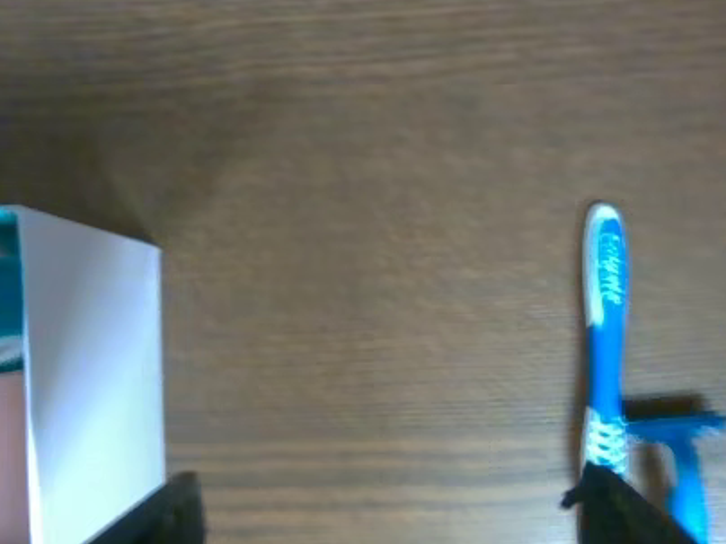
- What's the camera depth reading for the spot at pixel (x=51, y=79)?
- Approximately 24.0 centimetres
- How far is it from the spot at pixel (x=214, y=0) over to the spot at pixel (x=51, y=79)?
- Approximately 7.4 centimetres
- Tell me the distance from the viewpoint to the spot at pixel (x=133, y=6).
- Approximately 24.1 centimetres
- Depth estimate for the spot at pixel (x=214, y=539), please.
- Approximately 22.7 centimetres
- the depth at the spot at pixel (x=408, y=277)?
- Approximately 23.2 centimetres
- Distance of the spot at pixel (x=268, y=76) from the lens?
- Approximately 23.8 centimetres
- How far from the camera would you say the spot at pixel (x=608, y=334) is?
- Approximately 21.9 centimetres
